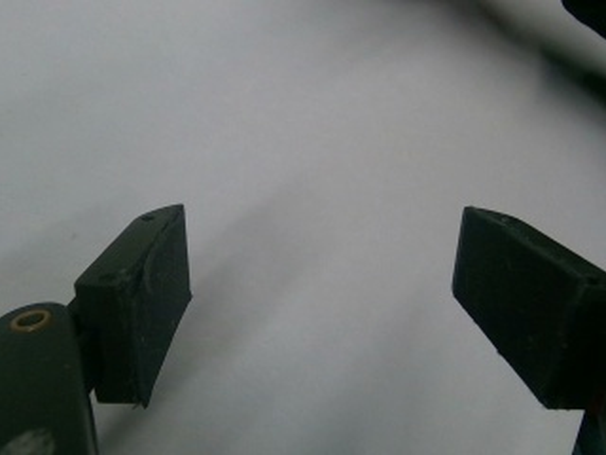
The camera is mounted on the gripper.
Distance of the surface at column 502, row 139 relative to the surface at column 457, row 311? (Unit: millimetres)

116 millimetres

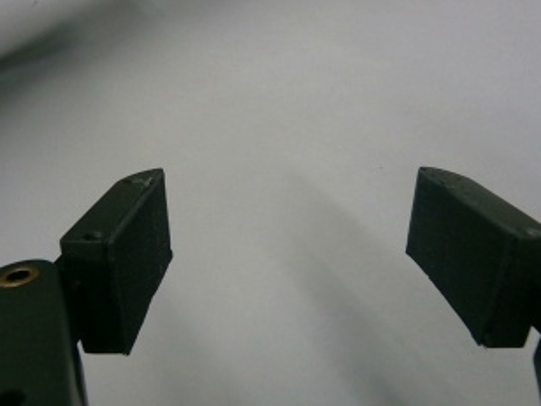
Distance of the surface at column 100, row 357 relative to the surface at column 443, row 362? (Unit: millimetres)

143 millimetres

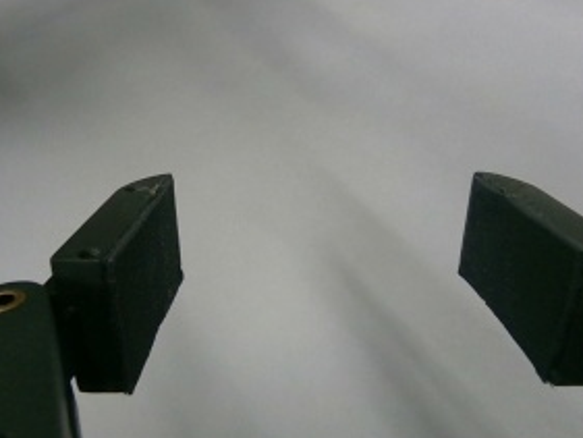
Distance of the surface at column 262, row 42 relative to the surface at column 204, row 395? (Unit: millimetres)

178 millimetres

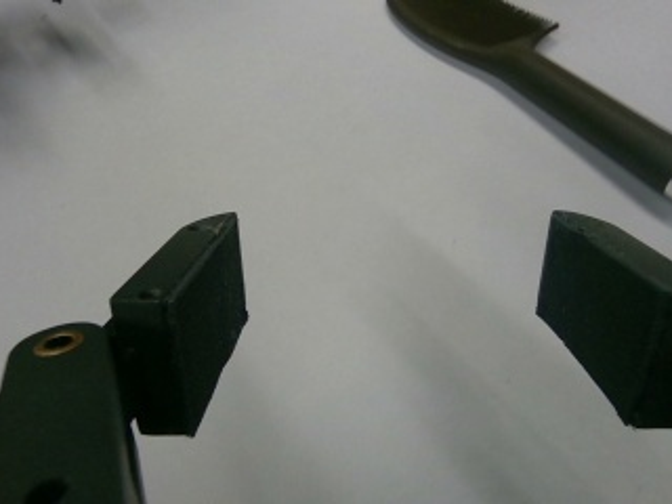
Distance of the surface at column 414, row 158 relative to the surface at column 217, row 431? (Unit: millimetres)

141 millimetres

